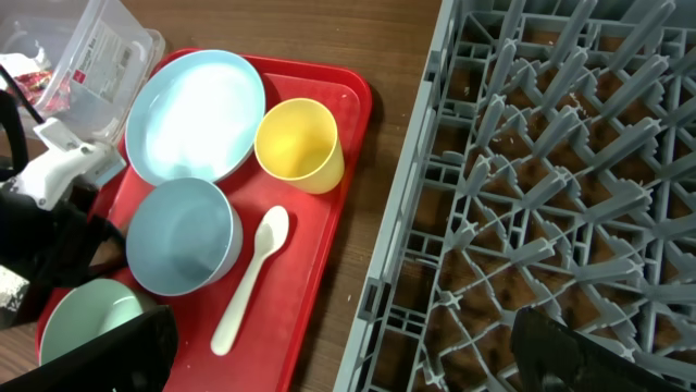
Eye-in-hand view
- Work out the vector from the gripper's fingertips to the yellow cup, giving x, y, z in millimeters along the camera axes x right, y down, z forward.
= (-47, -79, 270)
